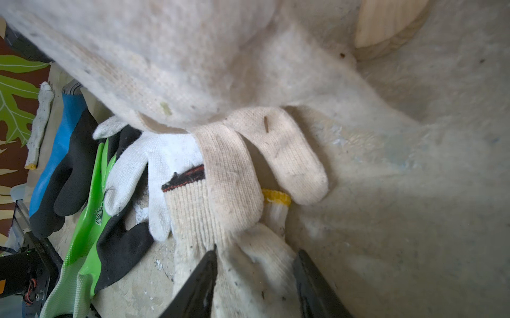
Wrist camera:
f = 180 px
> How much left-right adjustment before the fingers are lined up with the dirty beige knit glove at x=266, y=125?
right: 0.7 cm
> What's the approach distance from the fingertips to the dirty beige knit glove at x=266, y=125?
4.1 cm
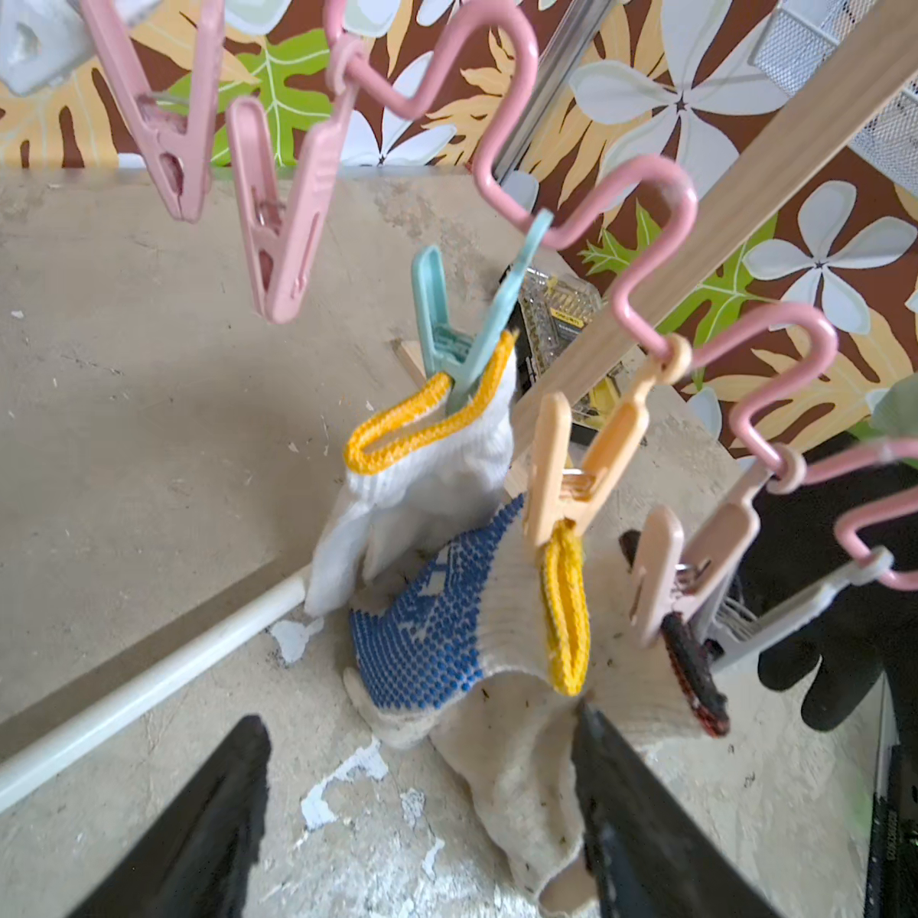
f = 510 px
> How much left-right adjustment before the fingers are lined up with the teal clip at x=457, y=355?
right: 0.9 cm
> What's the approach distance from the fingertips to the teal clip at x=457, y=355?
10.2 cm
